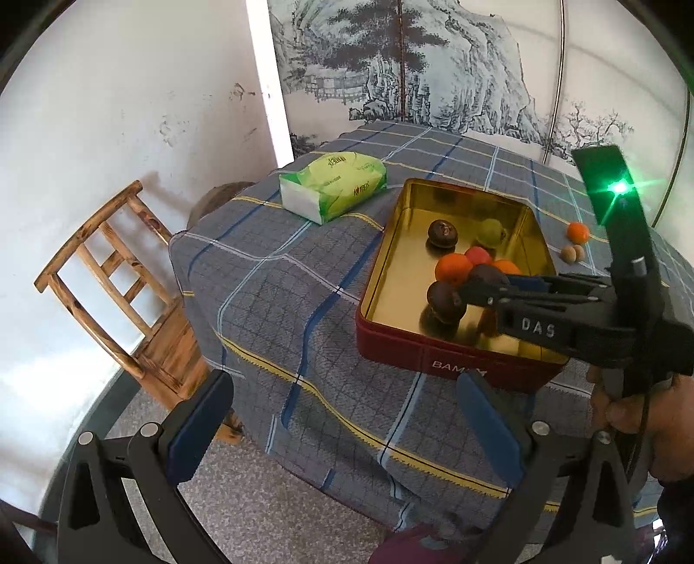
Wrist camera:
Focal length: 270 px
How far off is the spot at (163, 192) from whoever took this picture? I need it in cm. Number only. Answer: 69.9
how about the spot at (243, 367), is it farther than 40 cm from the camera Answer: No
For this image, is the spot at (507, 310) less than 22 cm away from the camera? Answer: Yes
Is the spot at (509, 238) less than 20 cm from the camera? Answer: No
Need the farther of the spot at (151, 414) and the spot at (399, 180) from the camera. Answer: spot at (151, 414)
